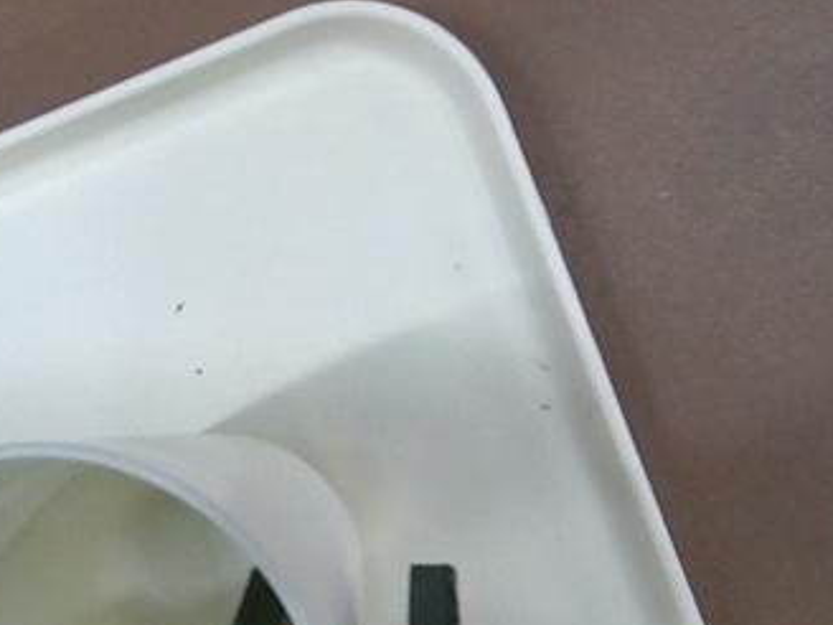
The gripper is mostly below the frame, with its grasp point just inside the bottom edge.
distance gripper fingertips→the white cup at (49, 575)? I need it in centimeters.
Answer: Roughly 6.6cm
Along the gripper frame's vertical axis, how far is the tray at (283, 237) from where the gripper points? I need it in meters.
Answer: Up: 0.060m
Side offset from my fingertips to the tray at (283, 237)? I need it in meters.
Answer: Left: 0.016m
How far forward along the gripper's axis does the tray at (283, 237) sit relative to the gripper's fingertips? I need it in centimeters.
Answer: Roughly 4.7cm
